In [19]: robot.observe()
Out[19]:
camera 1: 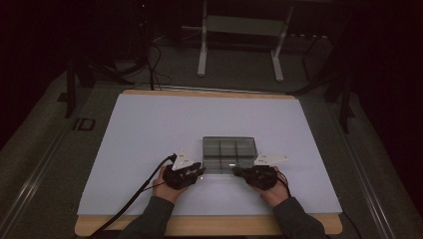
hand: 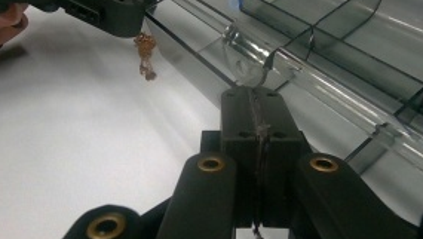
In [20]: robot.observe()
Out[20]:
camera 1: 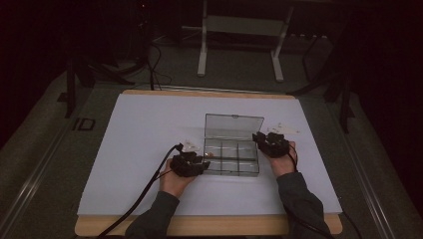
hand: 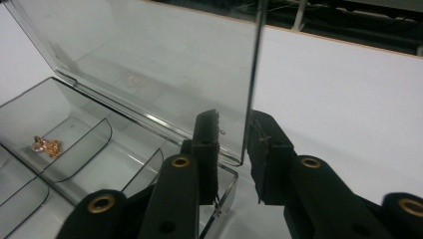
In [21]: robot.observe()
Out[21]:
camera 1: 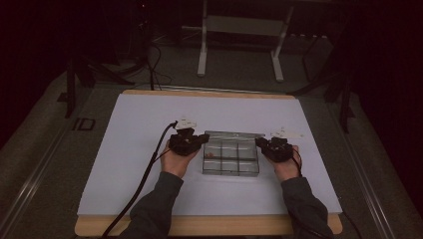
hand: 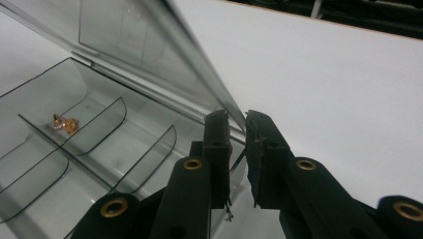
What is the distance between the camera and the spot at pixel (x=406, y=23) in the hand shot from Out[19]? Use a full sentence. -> The z-distance from the camera to the spot at pixel (x=406, y=23) in the hand shot from Out[19] is 17.6 centimeters.
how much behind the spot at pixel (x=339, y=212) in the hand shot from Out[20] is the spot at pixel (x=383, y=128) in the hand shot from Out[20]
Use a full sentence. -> The front-to-back separation from the spot at pixel (x=339, y=212) in the hand shot from Out[20] back to the spot at pixel (x=383, y=128) in the hand shot from Out[20] is 14.9 centimeters.
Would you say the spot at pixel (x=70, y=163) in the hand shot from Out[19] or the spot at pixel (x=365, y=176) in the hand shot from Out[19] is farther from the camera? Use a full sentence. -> In terms of distance to the camera, between the spot at pixel (x=70, y=163) in the hand shot from Out[19] and the spot at pixel (x=365, y=176) in the hand shot from Out[19] the larger belongs to the spot at pixel (x=70, y=163) in the hand shot from Out[19].
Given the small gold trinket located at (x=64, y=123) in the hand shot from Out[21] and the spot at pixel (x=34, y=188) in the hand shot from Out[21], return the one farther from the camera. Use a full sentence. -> Looking at the small gold trinket located at (x=64, y=123) in the hand shot from Out[21] and the spot at pixel (x=34, y=188) in the hand shot from Out[21], the one further back is the small gold trinket located at (x=64, y=123) in the hand shot from Out[21].
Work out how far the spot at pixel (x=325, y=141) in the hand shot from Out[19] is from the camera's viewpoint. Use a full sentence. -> The spot at pixel (x=325, y=141) in the hand shot from Out[19] appears at a camera distance of 14.0 centimeters.
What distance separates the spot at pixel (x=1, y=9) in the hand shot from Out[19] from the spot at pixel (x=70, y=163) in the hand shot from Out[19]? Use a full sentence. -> In the real scene, the spot at pixel (x=1, y=9) in the hand shot from Out[19] and the spot at pixel (x=70, y=163) in the hand shot from Out[19] are separated by 8.4 centimeters, point to point.
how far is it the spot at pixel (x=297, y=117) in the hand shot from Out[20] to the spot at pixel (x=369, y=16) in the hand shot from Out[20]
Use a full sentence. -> The straight-line distance between the spot at pixel (x=297, y=117) in the hand shot from Out[20] and the spot at pixel (x=369, y=16) in the hand shot from Out[20] is 200.5 centimeters.
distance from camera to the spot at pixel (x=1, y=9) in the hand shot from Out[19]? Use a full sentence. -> Seen from the camera, the spot at pixel (x=1, y=9) in the hand shot from Out[19] lies at a depth of 15.5 centimeters.
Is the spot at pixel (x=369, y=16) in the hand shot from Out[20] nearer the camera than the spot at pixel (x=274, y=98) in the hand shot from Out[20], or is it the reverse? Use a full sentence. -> For the spot at pixel (x=369, y=16) in the hand shot from Out[20] versus the spot at pixel (x=274, y=98) in the hand shot from Out[20], closer to the camera is the spot at pixel (x=274, y=98) in the hand shot from Out[20].
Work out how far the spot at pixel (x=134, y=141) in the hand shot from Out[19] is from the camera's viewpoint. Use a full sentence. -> The distance from the camera to the spot at pixel (x=134, y=141) in the hand shot from Out[19] is 17.3 centimeters.
